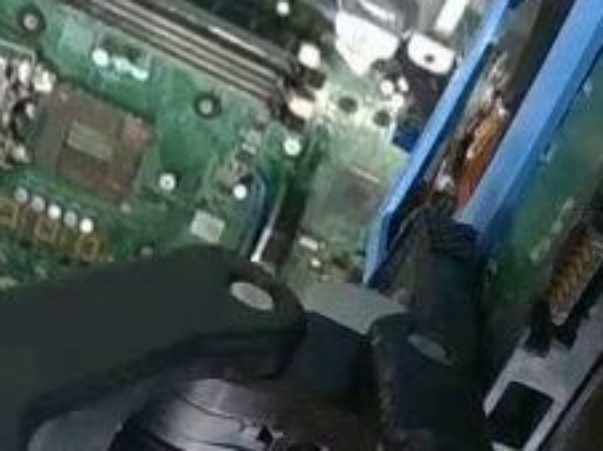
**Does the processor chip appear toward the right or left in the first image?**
left

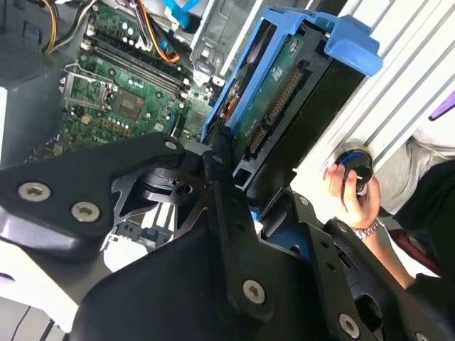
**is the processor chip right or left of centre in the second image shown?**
left

